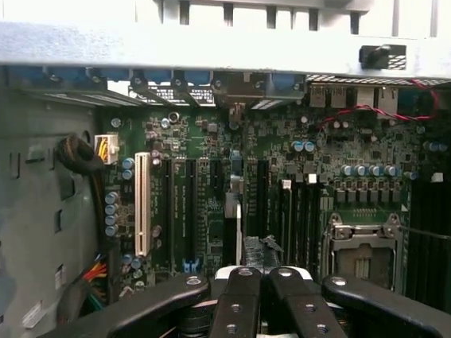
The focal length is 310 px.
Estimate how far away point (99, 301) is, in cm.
24.0
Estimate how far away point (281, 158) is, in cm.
27.7
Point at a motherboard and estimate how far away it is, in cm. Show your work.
Location: (313, 174)
Edge pixels: (106, 193), (410, 187)
Span in pixels = sqrt((410 - 106)**2 + (193 - 187)**2) = 304 px
True span ~ 27.2 cm
Distance = focal length * true span / span in pixels = 310 * 27.2 / 304 = 27.7 cm
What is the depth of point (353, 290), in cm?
9.6
